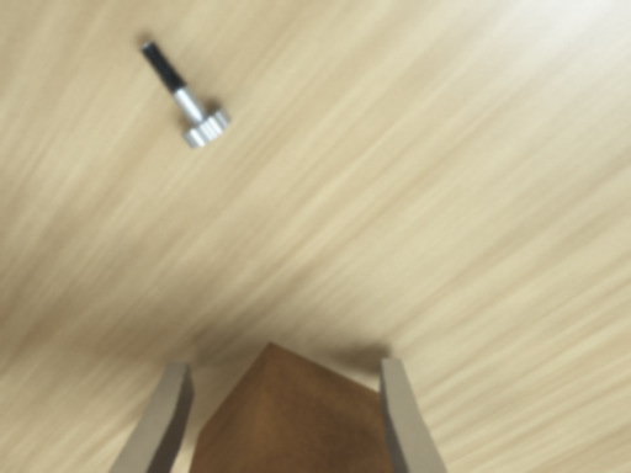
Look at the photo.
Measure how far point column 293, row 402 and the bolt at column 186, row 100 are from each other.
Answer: Approximately 72 millimetres.
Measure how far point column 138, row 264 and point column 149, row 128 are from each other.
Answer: Approximately 34 millimetres.
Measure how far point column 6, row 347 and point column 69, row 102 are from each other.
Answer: Approximately 76 millimetres.
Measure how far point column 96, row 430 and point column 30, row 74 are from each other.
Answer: Approximately 107 millimetres.
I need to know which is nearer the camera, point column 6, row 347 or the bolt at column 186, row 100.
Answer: The nearer one is the bolt at column 186, row 100.
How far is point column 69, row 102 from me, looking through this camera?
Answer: That's 102 millimetres.
